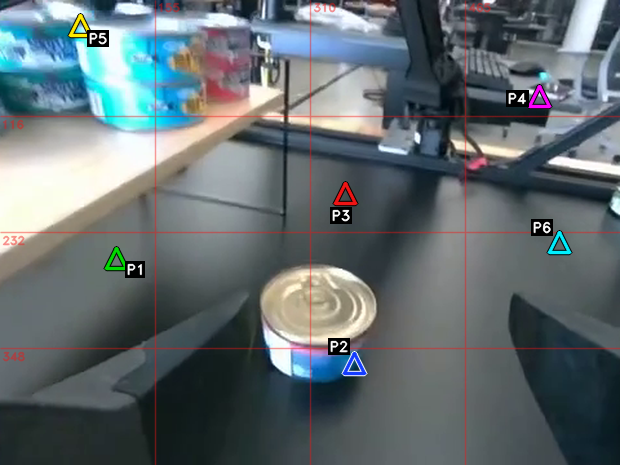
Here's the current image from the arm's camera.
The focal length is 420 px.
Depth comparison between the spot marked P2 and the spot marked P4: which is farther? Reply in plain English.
It's the spot marked P4.
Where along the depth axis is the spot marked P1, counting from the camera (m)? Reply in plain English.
It's 0.423 meters away.
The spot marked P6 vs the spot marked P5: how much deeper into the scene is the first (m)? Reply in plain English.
I'd say 0.193 meters.
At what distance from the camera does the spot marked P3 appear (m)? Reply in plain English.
About 0.565 meters.
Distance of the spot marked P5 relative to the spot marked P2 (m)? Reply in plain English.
I'd say 0.296 meters.
